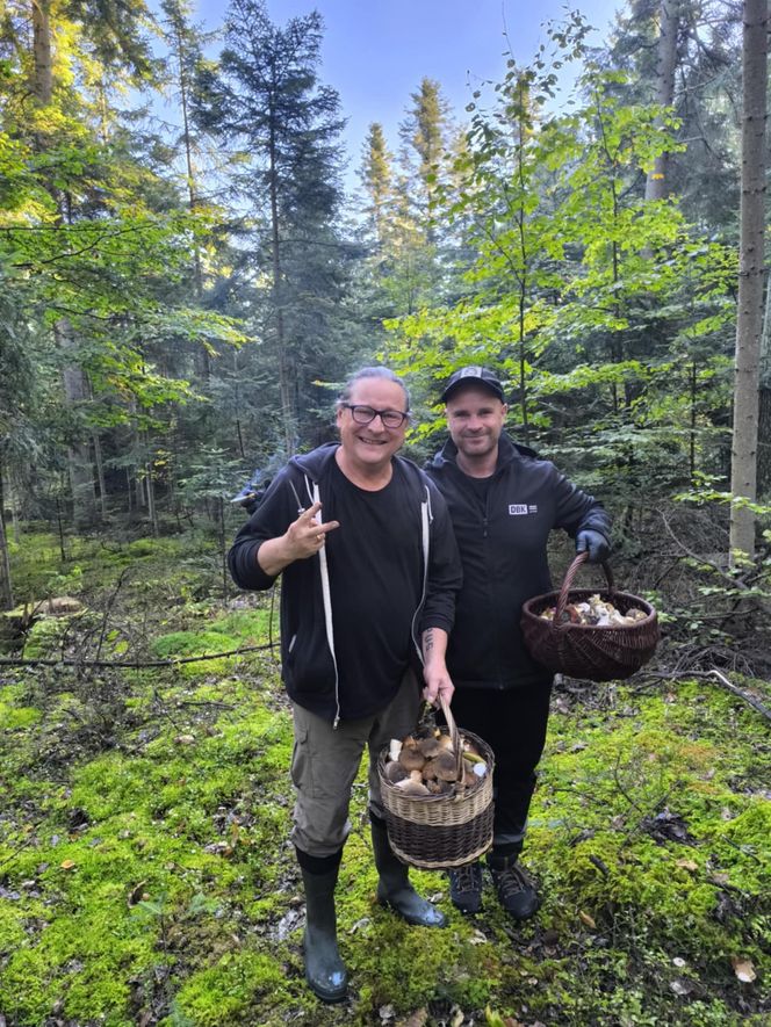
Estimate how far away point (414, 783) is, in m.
1.855
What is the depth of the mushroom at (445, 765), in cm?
192.7
